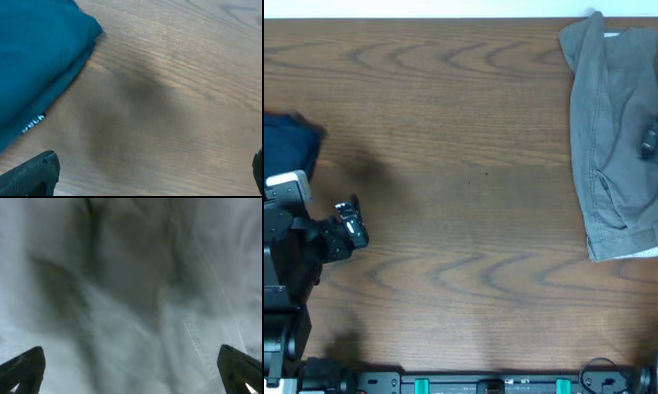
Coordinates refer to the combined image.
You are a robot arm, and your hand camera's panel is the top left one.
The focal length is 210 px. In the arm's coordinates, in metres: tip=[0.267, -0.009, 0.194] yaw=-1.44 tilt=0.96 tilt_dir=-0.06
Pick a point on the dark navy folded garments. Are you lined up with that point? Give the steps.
Dark navy folded garments: pixel (3, 55)
Going straight down, the gripper lands at: (113, 182)
Gap right in the picture ≈ -0.126 m
Gap up in the picture ≈ 0.102 m
Picture right, in the arm's axes = (cos(yaw), sin(yaw)) = (cos(-1.44), sin(-1.44)) = (0.130, -0.991)
Picture up, in the arm's axes = (-sin(yaw), cos(yaw)) = (0.991, 0.130)
Move = gap right × picture right + gap up × picture up = -0.126 × (0.130, -0.991) + 0.102 × (0.991, 0.130) = (0.085, 0.138) m
New position = tip + move = (0.267, -0.009) + (0.085, 0.138) = (0.352, 0.129) m
Length of the move = √(0.085² + 0.138²) = 0.162 m
Lined up (within 0.02 m)? 0.162 ≥ 0.02, so no
